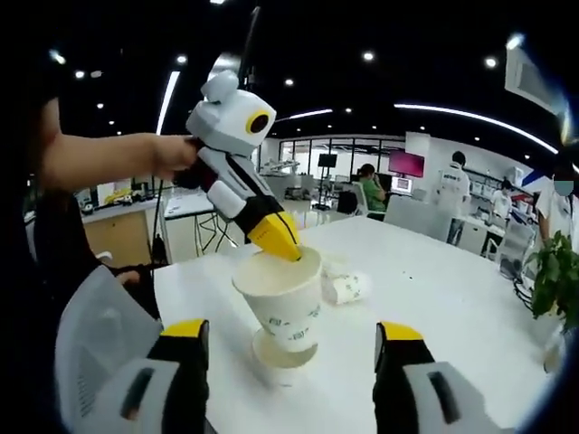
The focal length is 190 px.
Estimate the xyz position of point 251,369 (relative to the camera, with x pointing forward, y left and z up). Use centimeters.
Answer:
(22.7, 6.0, -21.0)

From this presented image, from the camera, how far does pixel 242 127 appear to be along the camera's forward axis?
0.504 feet

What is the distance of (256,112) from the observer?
151mm

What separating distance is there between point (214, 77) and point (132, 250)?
1874 millimetres

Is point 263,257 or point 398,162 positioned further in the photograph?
point 398,162

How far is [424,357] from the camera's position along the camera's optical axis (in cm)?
5.3

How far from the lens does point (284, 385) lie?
20.3 centimetres

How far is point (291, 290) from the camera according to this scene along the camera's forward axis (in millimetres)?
121

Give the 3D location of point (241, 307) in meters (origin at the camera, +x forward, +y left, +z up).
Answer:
(0.364, 0.104, -0.161)

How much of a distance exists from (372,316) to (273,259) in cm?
30.2

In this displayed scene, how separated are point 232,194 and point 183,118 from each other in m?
5.630

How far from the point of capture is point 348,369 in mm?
230

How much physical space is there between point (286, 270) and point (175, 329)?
98 mm

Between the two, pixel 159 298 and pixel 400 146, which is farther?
pixel 400 146

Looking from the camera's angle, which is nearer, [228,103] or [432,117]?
[228,103]

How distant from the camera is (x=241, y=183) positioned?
163mm

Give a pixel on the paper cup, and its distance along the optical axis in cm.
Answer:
(279,298), 12.0 cm

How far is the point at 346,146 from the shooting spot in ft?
16.414
